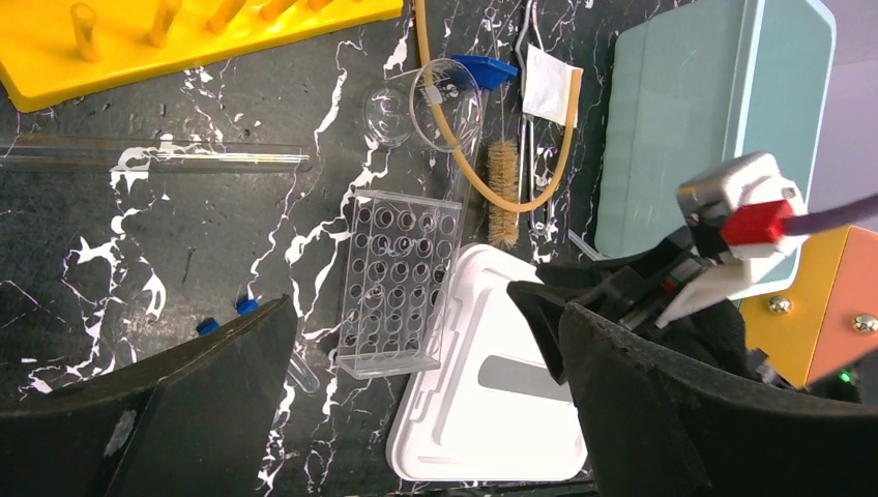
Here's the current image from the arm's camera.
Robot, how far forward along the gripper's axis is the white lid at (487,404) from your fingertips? Approx. 3 in
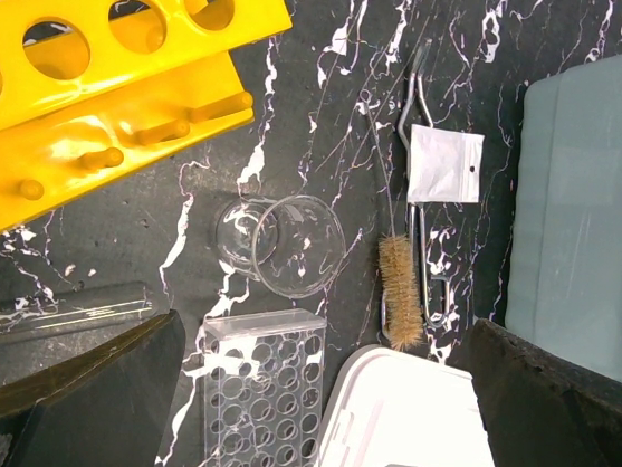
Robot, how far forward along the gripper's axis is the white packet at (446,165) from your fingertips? Approx. 9 in
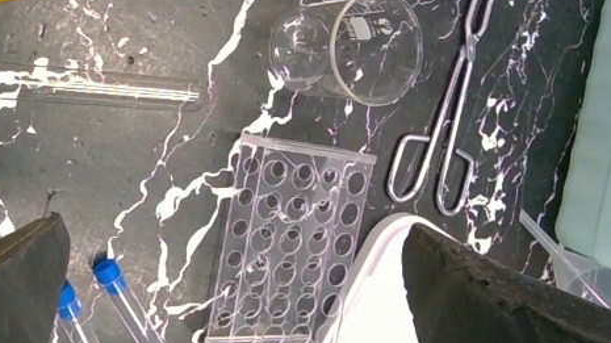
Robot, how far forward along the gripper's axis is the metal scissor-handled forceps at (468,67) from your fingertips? Approx. 9 in
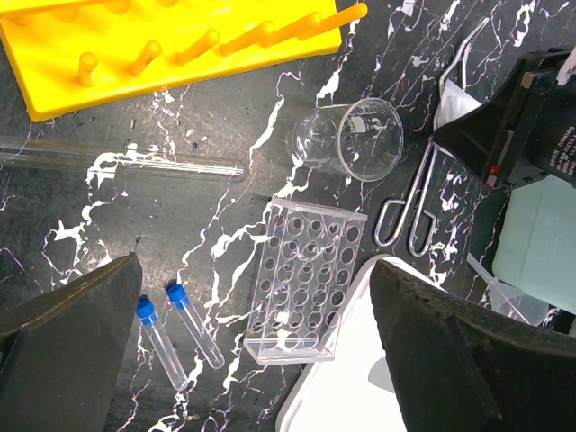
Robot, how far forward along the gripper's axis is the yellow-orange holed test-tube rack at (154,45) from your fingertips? Approx. 4 in
